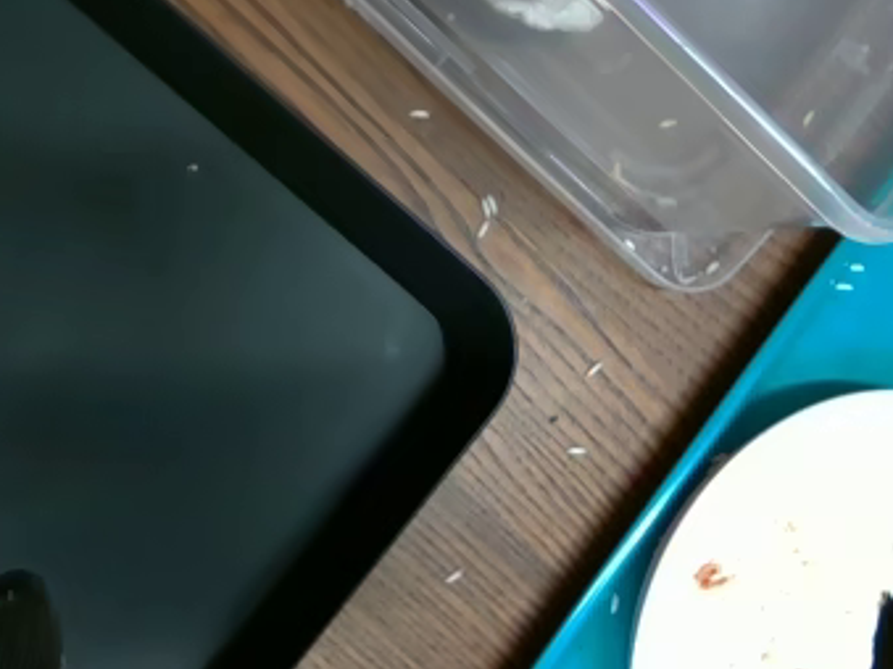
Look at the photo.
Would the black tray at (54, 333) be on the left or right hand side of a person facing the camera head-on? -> Right
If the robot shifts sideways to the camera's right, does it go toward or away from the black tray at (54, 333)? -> Away from
